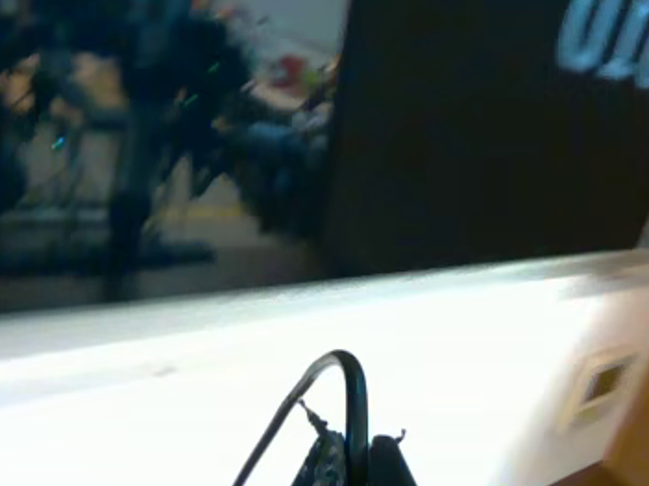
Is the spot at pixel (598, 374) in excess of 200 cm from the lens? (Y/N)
N
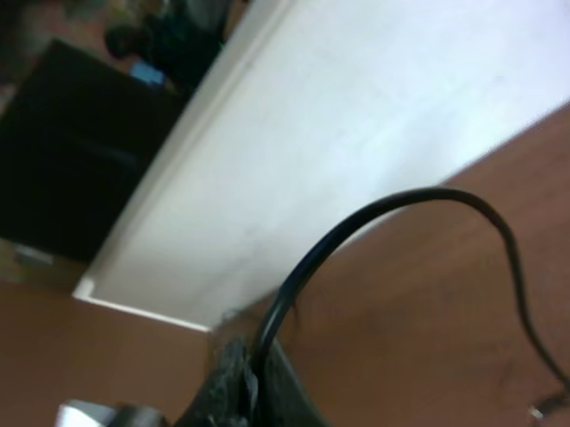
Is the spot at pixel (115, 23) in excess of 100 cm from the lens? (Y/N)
Y
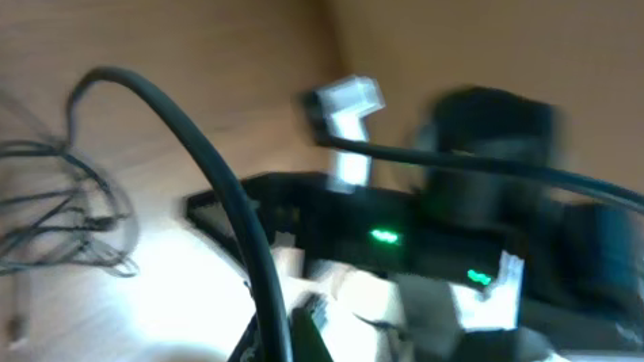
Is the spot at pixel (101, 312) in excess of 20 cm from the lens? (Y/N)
Y
